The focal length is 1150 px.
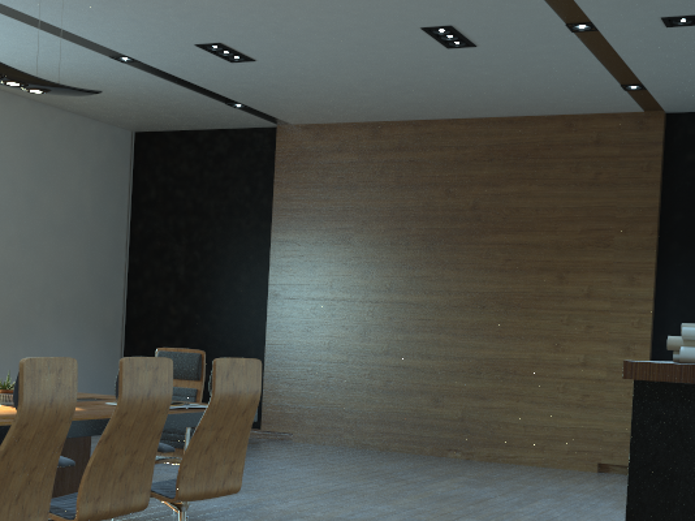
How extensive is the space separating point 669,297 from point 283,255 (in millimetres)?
4412

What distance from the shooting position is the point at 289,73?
11.1m

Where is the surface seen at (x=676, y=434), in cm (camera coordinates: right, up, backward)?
(97, -52, -343)

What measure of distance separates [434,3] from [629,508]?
5773 millimetres

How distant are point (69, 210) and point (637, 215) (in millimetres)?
6435

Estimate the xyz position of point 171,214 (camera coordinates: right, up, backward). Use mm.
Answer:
(-2203, 572, -14415)

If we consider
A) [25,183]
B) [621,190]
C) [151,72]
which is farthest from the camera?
[25,183]

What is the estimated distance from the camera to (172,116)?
1356 cm

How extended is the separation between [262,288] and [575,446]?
13.7ft

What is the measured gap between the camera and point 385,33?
31.1 ft

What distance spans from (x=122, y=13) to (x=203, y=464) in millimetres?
4678

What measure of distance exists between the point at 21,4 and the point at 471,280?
570 cm

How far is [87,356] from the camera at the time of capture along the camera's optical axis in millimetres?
13924

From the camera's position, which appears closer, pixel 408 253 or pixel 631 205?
pixel 631 205

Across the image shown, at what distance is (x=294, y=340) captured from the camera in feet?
44.2

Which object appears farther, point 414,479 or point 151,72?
point 151,72

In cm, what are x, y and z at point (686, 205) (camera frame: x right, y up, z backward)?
(342, 55, -1189)

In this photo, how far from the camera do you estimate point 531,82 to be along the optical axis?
10990 millimetres

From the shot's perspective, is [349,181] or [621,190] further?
[349,181]

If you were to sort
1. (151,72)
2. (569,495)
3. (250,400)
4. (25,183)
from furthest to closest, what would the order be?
(25,183), (151,72), (569,495), (250,400)

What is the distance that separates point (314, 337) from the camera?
13.4 m

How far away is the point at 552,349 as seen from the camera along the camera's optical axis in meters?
12.2

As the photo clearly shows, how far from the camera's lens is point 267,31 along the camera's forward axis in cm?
961
